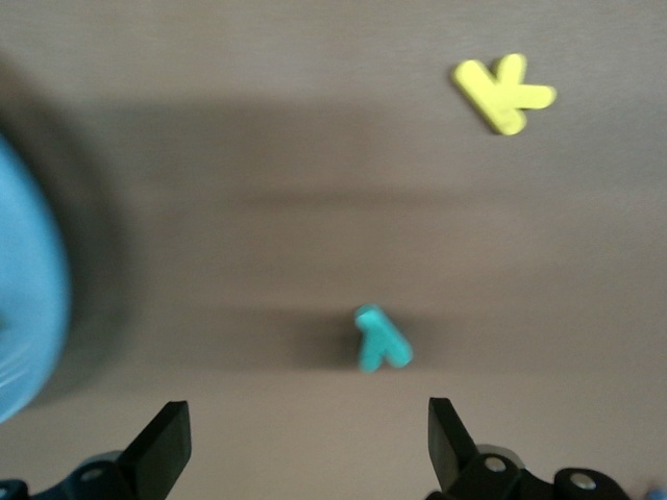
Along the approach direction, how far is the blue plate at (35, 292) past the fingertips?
2.1cm
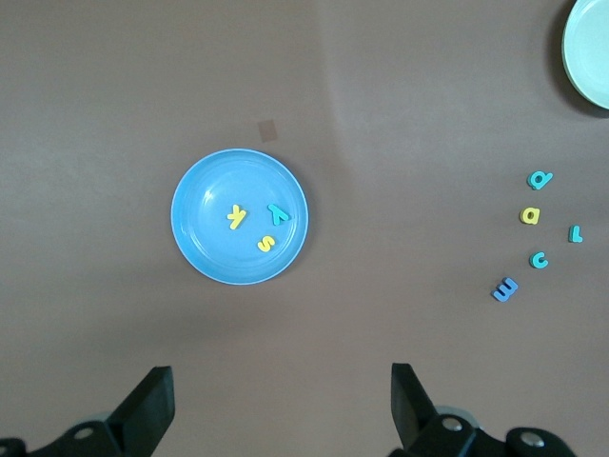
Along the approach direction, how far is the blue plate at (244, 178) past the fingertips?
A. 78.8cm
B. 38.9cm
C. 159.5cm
B.
